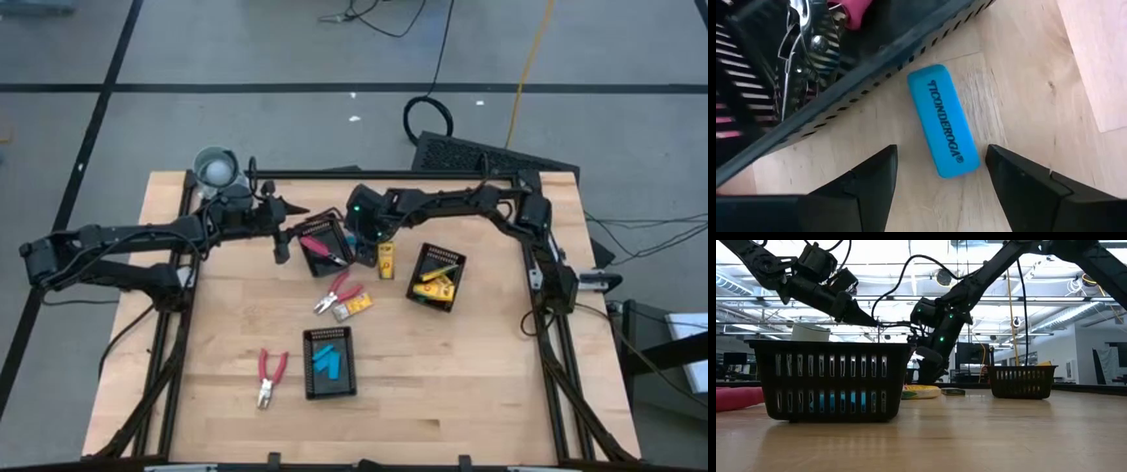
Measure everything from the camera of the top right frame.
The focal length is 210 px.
what depth is the black slotted tray near (x=877, y=58) at -> 0.063 m
How far left or right of the fingertips is the black slotted tray near (x=877, y=58)? -> Left by 0.025 m
What's the image-vertical offset of the light-blue oblong eraser near (x=944, y=137) from the gripper's line in the wrist camera? -> Up by 0.012 m
Would you say the end effector should go up or down, in its camera view, to point directly at the black slotted tray near (x=877, y=58)? -> Up
